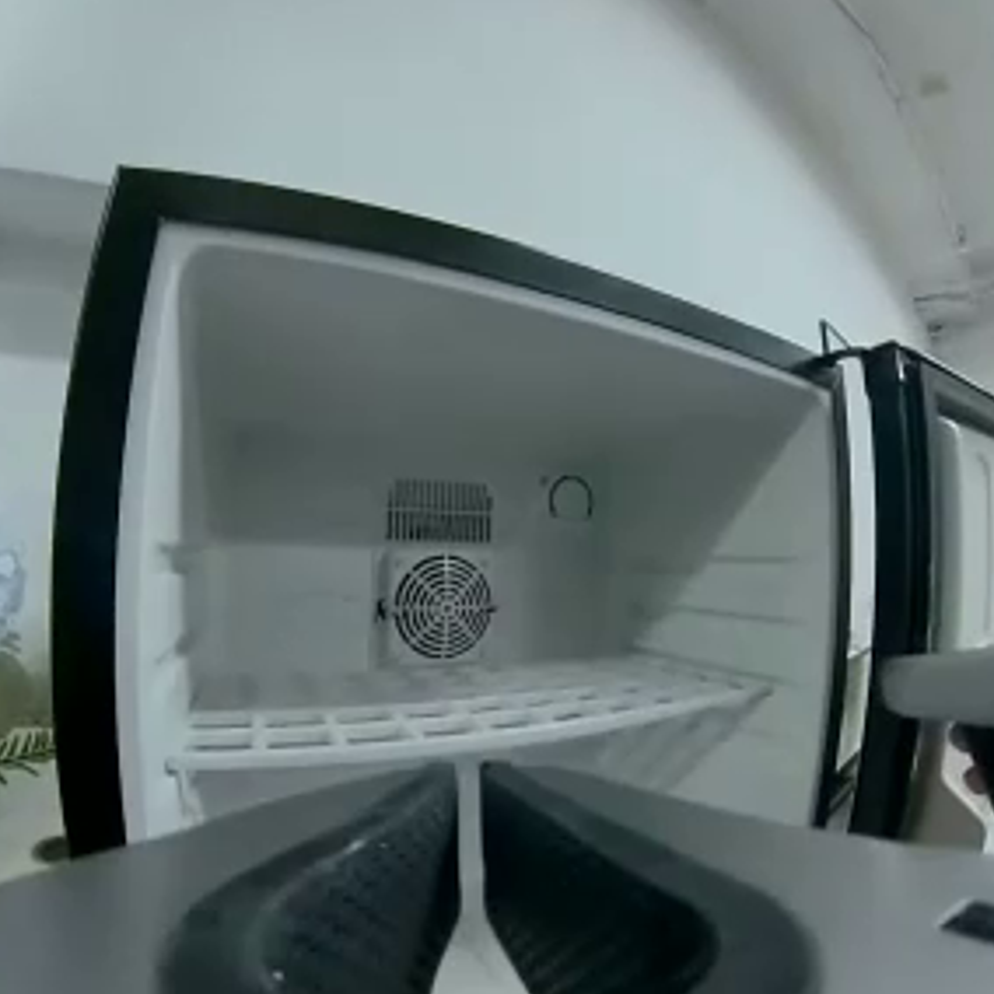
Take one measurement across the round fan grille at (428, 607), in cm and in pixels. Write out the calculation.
Physical size ≈ 7.5 cm
Opposite edges: (393, 607), (491, 607)
Apparent size = 491 - 393 = 98 px
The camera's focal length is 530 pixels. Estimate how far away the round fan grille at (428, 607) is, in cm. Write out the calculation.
Distance = focal length × physical size / apparent size = 530 × 7.5 / 98 = 40.6 cm
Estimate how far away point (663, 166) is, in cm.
101.5
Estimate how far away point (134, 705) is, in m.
0.141
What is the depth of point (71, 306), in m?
0.512
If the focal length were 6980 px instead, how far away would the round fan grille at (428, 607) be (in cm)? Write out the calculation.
Distance = focal length × physical size / apparent size = 6980 × 7.5 / 98 = 534.2 cm
